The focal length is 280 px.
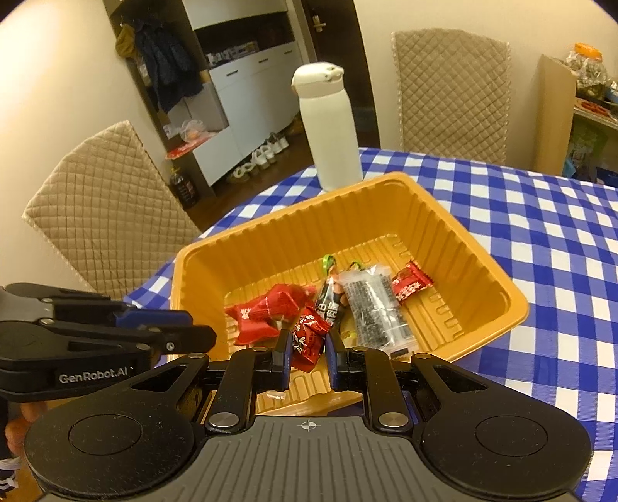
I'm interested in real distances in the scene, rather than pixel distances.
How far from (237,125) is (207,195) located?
1.998 feet

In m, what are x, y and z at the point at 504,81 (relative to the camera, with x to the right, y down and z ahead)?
(0.660, -0.624, 0.650)

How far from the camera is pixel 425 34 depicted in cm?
68.4

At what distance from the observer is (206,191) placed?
205.8 cm

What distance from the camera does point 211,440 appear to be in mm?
49

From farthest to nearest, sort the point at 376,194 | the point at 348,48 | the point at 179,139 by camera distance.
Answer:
1. the point at 348,48
2. the point at 179,139
3. the point at 376,194

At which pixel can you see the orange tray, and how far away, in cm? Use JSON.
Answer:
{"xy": [270, 250], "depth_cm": 31.5}

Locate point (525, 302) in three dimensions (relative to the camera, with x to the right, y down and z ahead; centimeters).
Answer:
(15.7, 2.5, 16.4)

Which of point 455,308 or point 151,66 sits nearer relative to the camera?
point 455,308

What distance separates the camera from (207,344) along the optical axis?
170 millimetres

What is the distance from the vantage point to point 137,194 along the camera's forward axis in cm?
75.6

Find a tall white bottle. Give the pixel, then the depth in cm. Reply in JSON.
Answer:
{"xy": [332, 127], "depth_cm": 34.6}

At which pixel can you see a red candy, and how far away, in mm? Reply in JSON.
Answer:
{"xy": [309, 340], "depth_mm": 139}

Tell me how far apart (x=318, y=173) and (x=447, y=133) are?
787 millimetres

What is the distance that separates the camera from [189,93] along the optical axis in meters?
1.715

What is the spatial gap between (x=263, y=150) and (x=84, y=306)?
7.635ft

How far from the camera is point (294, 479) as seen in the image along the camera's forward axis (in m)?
0.041

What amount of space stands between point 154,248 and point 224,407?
0.924 metres

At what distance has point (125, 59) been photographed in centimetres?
134.0

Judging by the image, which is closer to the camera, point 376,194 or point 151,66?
point 376,194
